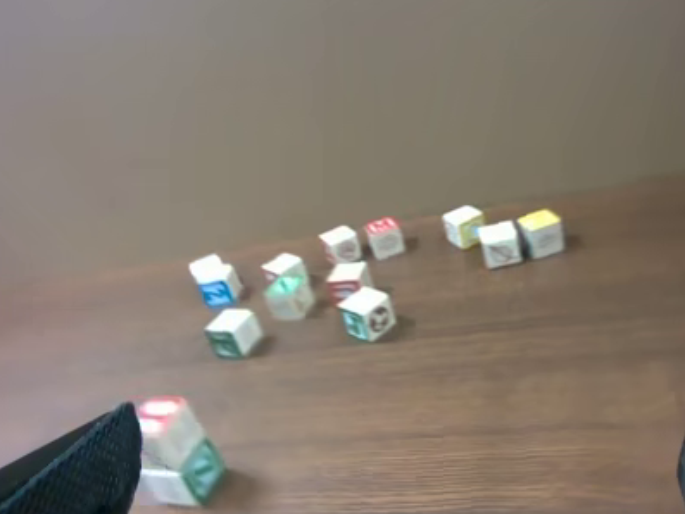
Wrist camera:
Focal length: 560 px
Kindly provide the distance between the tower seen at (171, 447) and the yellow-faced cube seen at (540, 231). 13.0 inches
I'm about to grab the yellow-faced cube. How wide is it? 1.5 inches
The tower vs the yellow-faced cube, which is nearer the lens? The tower
